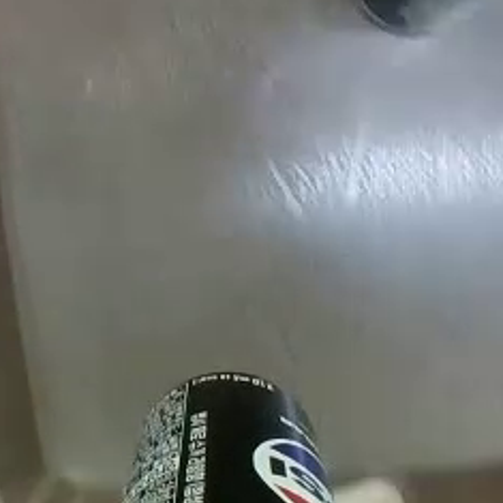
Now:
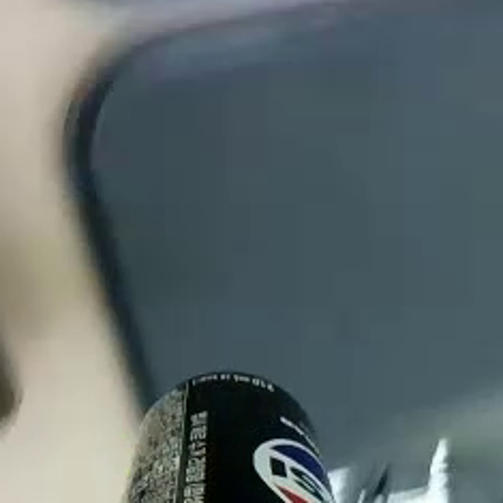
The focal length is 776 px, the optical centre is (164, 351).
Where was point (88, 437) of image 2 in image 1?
out of view
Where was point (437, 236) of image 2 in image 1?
out of view
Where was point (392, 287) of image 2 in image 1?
out of view
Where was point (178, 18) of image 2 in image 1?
out of view
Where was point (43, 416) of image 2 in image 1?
out of view
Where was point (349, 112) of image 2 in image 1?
out of view
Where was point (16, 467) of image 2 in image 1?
out of view
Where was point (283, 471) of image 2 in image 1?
on the gripper
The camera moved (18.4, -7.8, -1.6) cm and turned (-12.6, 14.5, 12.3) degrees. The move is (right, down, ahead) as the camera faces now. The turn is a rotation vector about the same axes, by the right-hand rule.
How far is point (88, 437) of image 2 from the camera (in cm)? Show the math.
Match in image 1: out of view, so can't triangulate
Estimated depth ~ 40.5 cm
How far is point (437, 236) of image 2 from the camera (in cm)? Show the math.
Match in image 1: out of view, so can't triangulate
Estimated depth ~ 37.9 cm
